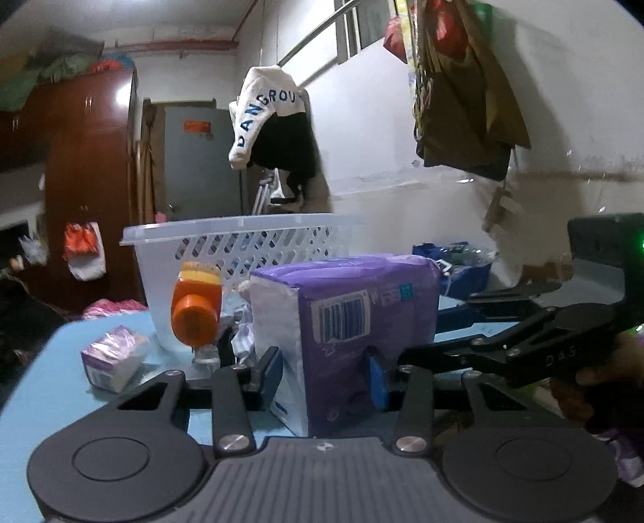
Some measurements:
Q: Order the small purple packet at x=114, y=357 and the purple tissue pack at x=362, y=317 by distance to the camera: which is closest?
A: It's the purple tissue pack.
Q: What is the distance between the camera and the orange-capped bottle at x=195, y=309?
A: Its depth is about 8 inches.
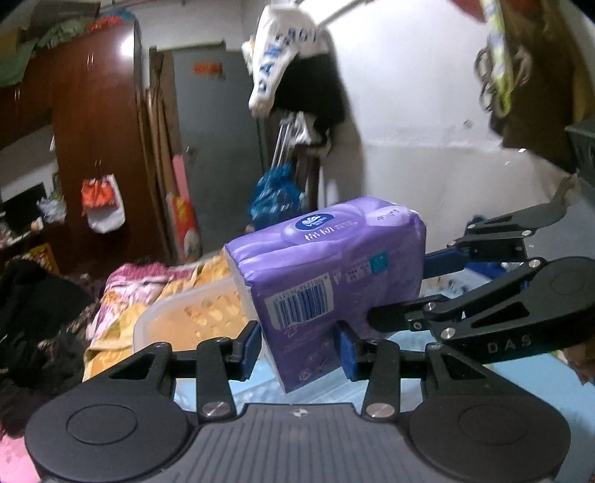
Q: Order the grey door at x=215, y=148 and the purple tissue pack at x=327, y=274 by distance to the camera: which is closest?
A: It's the purple tissue pack.
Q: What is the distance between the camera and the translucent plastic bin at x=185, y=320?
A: Its depth is about 9 inches.
